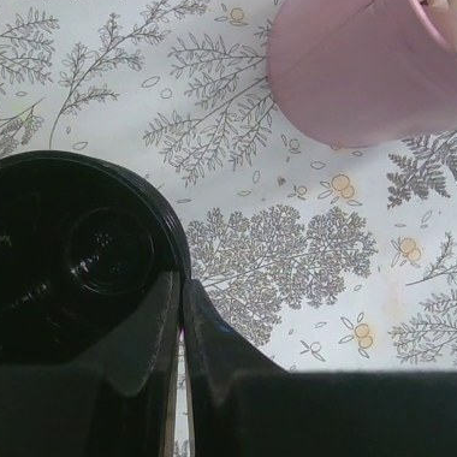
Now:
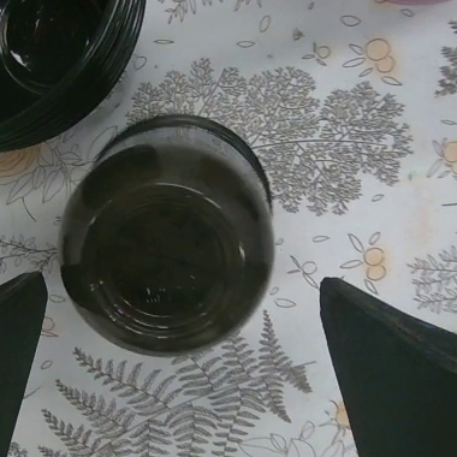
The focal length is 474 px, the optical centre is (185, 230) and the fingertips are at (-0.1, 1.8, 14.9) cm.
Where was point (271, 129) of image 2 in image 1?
[272, 251]
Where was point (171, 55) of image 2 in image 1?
[190, 210]
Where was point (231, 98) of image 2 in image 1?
[239, 233]
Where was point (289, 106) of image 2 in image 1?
[282, 233]
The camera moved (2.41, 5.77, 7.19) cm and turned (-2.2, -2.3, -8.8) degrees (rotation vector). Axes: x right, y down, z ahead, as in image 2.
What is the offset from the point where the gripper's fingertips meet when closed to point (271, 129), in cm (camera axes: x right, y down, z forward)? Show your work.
In image 1: (272, 251)
Lens distortion: small
With the camera's turn undone = (272, 251) rotated by (2.2, 2.3, 8.8) degrees = (289, 248)
Disparity in y = 248 - 129 = 119 px
Pixels from centre = 248 - 230 = 18 px
Depth = (focal length * move down - pixels from centre * move ahead) / disparity = (474 * 5.77 - 18 * 7.19) / 119 = (2734.98 - 129.42) / 119 = 2605.56 / 119 = 21.9 cm
Right of the camera = (x - centre x) * depth / focal length = (271 - 185) * 21.9 / 474 = 4.0 cm
Down from the camera = (y - centre y) * depth / focal length = (129 - 230) * 21.9 / 474 = -4.7 cm
Offset = (right, down, depth) - fingertips = (4.0, -4.7, 21.9) - (-0.1, 1.8, 14.9) = (4.1, -6.5, 7.0) cm
Between the fingers? no
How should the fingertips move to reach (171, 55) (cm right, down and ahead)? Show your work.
In image 1: (190, 210)
Lens distortion: small
With the camera's turn undone = (190, 210) rotated by (2.2, 2.3, 8.8) degrees = (213, 194)
Disparity in y = 194 - 55 = 139 px
Pixels from centre = 194 - 230 = -36 px
Depth = (focal length * move down - pixels from centre * move ahead) / disparity = (474 * 5.77 - (-36) * 7.19) / 139 = (2734.98 - (-258.84)) / 139 = 2993.82 / 139 = 21.5 cm
Right of the camera = (x - centre x) * depth / focal length = (171 - 185) * 21.5 / 474 = -0.6 cm
Down from the camera = (y - centre y) * depth / focal length = (55 - 230) * 21.5 / 474 = -7.9 cm
Offset = (right, down, depth) - fingertips = (-0.6, -7.9, 21.5) - (-0.1, 1.8, 14.9) = (-0.5, -9.7, 6.6) cm
Between the fingers? no
